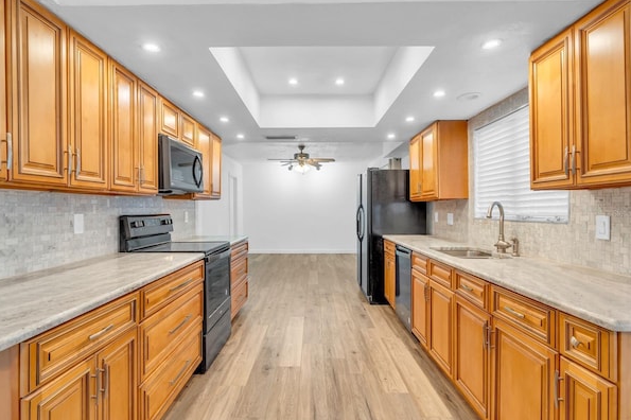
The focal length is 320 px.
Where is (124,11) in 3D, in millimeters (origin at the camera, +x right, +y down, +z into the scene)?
(-925, -962, 1523)

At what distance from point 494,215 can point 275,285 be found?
3400mm

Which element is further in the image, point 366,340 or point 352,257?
point 352,257

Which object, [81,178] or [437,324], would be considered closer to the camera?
[81,178]

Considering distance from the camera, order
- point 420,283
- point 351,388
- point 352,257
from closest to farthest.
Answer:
point 351,388 → point 420,283 → point 352,257

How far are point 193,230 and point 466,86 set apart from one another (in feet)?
11.2

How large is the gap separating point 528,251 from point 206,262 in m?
2.48

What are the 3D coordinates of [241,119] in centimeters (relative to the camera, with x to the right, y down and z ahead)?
(-81, -99, 344)

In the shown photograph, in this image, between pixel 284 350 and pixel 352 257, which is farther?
pixel 352 257

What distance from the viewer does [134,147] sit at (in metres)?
2.23

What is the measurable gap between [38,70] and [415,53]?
221 centimetres

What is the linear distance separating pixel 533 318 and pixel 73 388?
6.06ft

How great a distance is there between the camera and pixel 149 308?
1.64 m

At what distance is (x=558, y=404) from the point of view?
1.23 metres

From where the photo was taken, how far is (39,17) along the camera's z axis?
1458 millimetres

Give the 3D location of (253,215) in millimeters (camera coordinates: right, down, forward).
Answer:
(-1683, 162, 8575)

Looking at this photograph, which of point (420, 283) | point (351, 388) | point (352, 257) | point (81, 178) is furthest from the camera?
point (352, 257)

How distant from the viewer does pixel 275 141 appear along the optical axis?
183 inches

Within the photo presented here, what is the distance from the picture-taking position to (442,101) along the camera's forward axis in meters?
2.80

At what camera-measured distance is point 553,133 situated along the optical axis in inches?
70.3

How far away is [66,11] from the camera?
1513 mm

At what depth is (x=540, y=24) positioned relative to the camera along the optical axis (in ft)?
5.42

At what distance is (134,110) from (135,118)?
0.17ft
